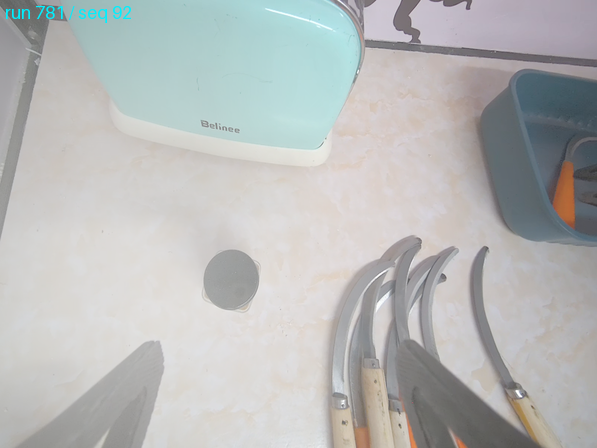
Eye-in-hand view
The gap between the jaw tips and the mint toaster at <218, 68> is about 20.3cm.
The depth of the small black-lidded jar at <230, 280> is 19.0cm.
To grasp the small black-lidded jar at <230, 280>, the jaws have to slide left.
